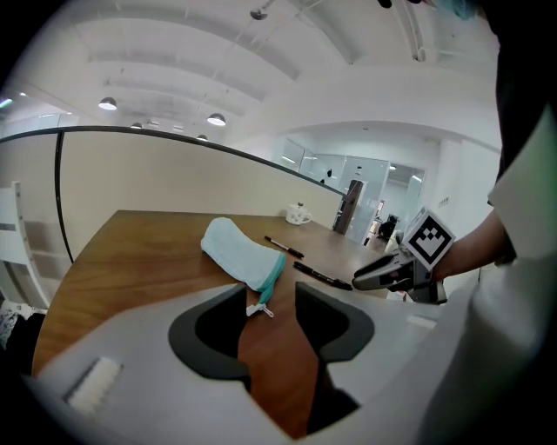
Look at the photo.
**Question:** Camera distance of the pouch @ 237,249 (cm)? Digits only.
**Answer:** 24.5

**Question:** What is the distance between the camera and the spot at 233,275 (cm)? Digits only.
**Answer:** 20.7

**Question:** What distance separates the spot at 197,184 from the camera (cm)? Digits only.
**Answer:** 43.3

**Question:** Compute the depth of the spot at 163,148 in camera coordinates. Report lengths in cm. Digits only.
**Answer:** 31.3

**Question:** what is distance of the spot at 255,127 to the camera
Report lengths in cm. Digits only.
**Answer:** 363.8

**Question:** I'd like to know which is nearer the camera: the spot at 243,190 or the spot at 218,185.
**Answer:** spot at 218,185

**Question:** Guess how far the spot at 365,156 is from the lens. Report lengths in cm. Digits only.
**Answer:** 314.4

